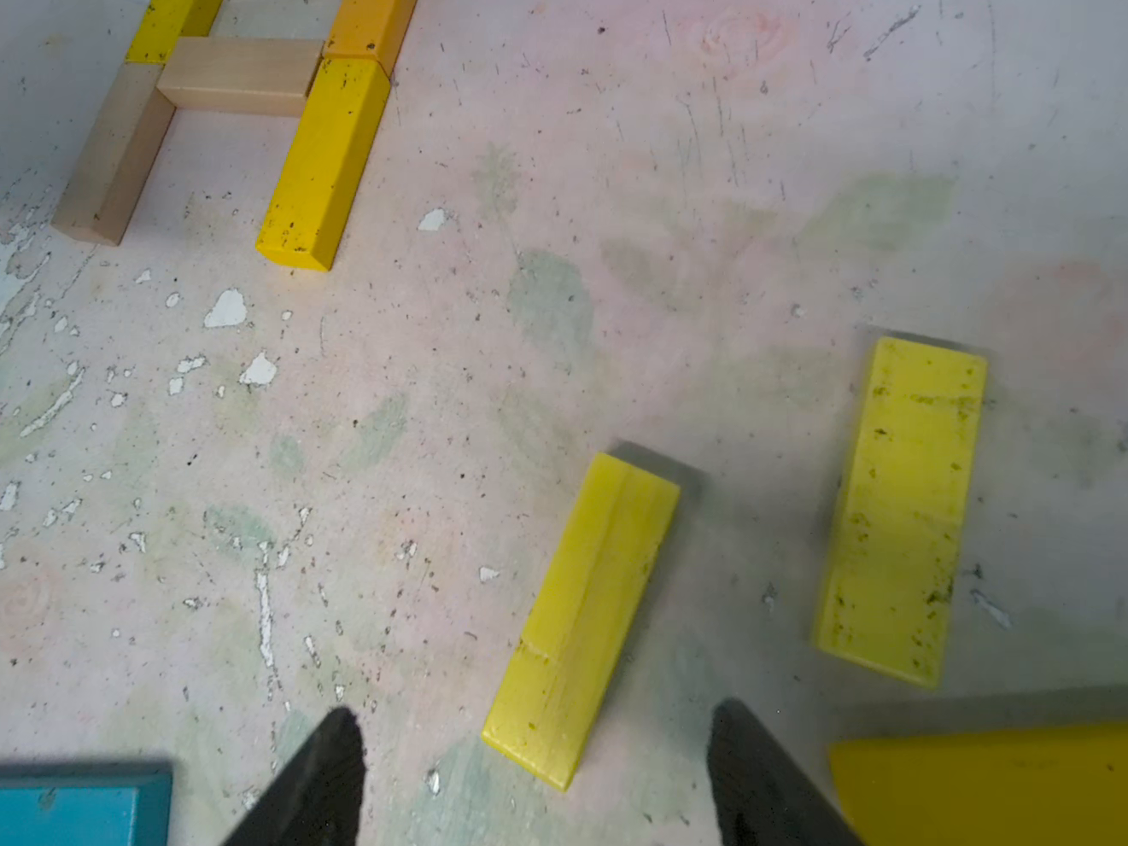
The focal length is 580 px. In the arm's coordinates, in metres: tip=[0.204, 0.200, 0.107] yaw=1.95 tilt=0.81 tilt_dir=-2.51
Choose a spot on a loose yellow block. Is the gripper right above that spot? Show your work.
Loose yellow block: pixel (579, 622)
Going straight down, the gripper lands at: (594, 672)
Error right in the image ≈ -0.004 m
Error up in the image ≈ 0.014 m
Image right, in the arm's axes = (cos(yaw), sin(yaw)) = (cos(1.95), sin(1.95)) = (-0.370, 0.929)
Image up, in the arm's axes = (-sin(yaw), cos(yaw)) = (-0.929, -0.370)
Move = error right × image right + error up × image up = -0.004 × (-0.370, 0.929) + 0.014 × (-0.929, -0.370) = (-0.012, -0.009) m
New position = tip + move = (0.204, 0.200) + (-0.012, -0.009) = (0.192, 0.191) m
Length of the move = √((-0.012)² + (-0.009)²) = 0.015 m
Lined up (within 0.02 m)? 0.015 < 0.02, so yes
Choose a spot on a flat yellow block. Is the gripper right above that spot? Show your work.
Flat yellow block: pixel (899, 508)
Going straight down, the gripper lands at: (594, 672)
Error right in the image ≈ 0.088 m
Error up in the image ≈ 0.043 m
Image right, in the arm's axes = (cos(yaw), sin(yaw)) = (cos(1.95), sin(1.95)) = (-0.370, 0.929)
Image up, in the arm's axes = (-sin(yaw), cos(yaw)) = (-0.929, -0.370)
Move = error right × image right + error up × image up = 0.088 × (-0.370, 0.929) + 0.043 × (-0.929, -0.370) = (-0.073, 0.066) m
New position = tip + move = (0.204, 0.200) + (-0.073, 0.066) = (0.131, 0.266) m
Length of the move = √((-0.073)² + 0.066²) = 0.098 m
Lined up (within 0.02 m)? 0.098 ≥ 0.02, so no
